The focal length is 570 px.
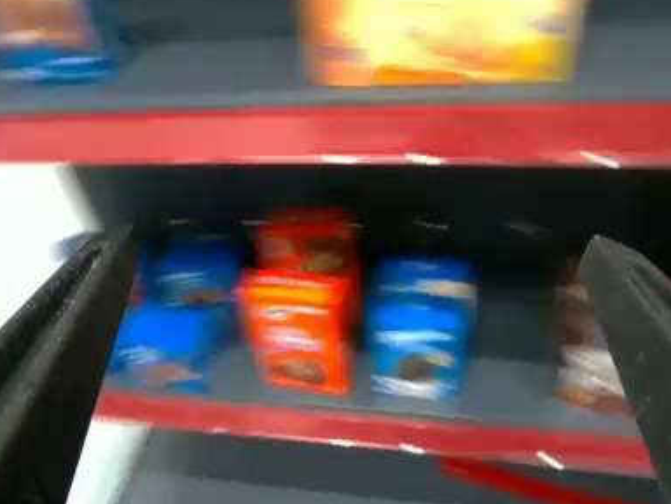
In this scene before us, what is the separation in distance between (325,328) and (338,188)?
26.9cm

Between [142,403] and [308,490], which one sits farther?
[308,490]

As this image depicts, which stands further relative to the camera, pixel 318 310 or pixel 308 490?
pixel 308 490

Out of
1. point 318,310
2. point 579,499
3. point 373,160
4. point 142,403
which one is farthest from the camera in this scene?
point 579,499

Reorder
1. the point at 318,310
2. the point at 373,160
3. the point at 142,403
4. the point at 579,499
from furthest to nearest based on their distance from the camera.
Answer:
the point at 579,499 → the point at 142,403 → the point at 318,310 → the point at 373,160

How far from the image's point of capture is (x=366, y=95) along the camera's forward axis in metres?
0.43

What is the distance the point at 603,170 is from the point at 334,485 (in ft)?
2.42

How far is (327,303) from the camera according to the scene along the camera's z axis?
0.63 metres

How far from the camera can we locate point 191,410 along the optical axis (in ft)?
2.48

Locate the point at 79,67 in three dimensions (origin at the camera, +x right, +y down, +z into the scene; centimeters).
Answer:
(-22.2, -16.0, 49.6)

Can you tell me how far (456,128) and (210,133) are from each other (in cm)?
18.7

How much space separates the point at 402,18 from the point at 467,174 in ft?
1.36

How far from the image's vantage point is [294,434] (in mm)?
747

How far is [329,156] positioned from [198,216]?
1.780ft

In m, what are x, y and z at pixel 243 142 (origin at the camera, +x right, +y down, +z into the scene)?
(-0.071, -0.084, 0.447)

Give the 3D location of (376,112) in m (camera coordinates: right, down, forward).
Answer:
(0.030, -0.100, 0.423)

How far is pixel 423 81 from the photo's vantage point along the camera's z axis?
0.44 m

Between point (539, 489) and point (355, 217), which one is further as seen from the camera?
point (539, 489)

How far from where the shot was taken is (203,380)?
743 millimetres

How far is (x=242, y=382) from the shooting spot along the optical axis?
30.10 inches

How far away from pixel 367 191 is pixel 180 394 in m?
0.39

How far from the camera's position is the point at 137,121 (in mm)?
457

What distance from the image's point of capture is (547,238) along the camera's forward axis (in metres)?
0.85
